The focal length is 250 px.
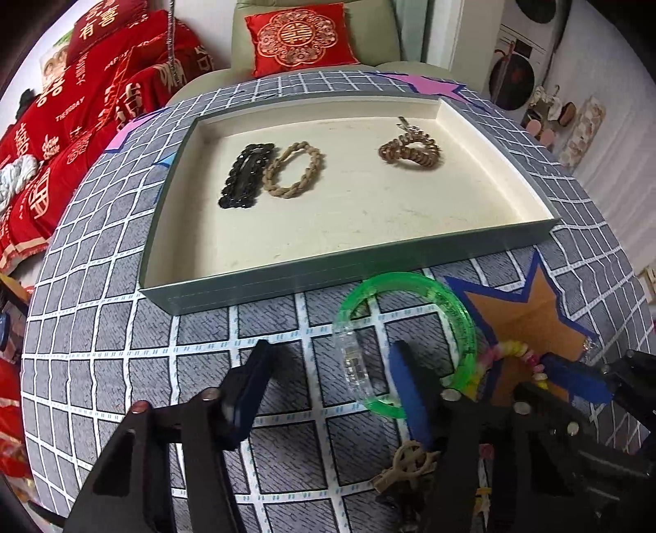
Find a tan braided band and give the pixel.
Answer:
(293,170)

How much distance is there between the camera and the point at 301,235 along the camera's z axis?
15.7cm

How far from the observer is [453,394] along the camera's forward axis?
0.07m

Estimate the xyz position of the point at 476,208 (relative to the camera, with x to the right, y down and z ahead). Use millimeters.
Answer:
(118, -58, 175)

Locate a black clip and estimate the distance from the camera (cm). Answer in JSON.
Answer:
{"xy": [248, 176], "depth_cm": 17.6}

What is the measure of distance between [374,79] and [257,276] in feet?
1.42

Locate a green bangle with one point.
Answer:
(406, 340)

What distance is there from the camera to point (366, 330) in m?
0.13

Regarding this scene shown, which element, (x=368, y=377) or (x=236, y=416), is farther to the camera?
(x=368, y=377)

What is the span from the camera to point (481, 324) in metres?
0.13

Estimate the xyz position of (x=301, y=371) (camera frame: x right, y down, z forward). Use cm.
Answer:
(-1.5, 4.5, 11.9)

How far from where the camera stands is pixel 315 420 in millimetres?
108

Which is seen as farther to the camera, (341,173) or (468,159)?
(468,159)

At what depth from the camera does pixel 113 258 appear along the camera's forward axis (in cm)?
15.4

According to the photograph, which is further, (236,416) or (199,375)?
(199,375)

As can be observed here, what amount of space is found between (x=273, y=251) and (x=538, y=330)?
0.18 m

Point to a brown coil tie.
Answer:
(410,154)

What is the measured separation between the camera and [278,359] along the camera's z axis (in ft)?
0.40

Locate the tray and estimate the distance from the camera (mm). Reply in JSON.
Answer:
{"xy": [287, 283], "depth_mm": 126}

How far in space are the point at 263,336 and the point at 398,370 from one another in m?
0.07

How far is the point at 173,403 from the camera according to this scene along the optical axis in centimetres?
10.7

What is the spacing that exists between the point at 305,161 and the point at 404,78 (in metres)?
0.38
